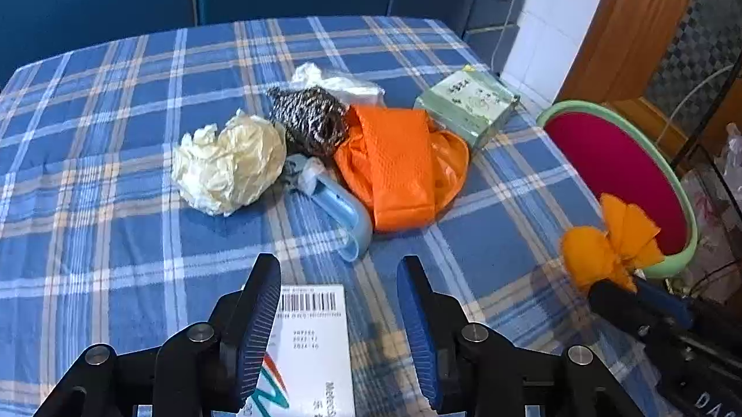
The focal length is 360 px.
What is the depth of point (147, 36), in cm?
34.5
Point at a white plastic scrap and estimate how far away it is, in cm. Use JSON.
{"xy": [222, 171], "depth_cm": 17.4}
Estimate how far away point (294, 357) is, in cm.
13.5
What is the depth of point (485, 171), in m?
0.25
